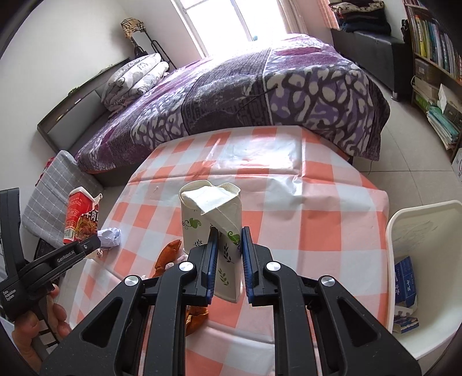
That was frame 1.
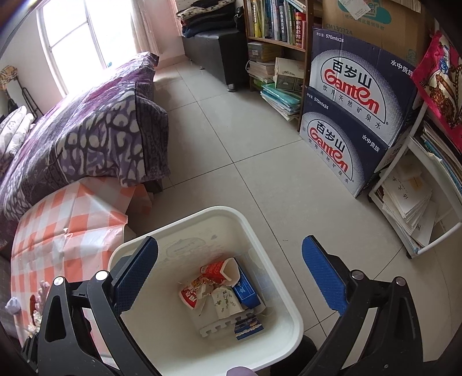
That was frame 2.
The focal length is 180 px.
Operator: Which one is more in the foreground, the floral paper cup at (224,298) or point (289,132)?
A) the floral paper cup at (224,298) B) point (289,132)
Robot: A
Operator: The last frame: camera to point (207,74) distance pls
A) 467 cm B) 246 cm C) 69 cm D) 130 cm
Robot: D
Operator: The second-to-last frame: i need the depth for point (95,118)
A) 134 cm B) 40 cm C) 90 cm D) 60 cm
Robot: A
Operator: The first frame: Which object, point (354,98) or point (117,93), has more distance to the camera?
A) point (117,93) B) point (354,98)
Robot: A
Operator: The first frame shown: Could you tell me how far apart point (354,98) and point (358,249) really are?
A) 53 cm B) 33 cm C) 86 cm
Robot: B
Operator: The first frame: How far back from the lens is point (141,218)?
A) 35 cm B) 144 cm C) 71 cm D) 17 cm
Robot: A
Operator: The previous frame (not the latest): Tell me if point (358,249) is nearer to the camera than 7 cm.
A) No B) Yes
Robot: A
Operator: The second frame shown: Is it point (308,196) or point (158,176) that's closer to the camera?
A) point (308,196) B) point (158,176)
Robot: B
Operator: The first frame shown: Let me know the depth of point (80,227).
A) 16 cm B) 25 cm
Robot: A
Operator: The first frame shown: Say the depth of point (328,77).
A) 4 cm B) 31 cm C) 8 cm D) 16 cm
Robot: B
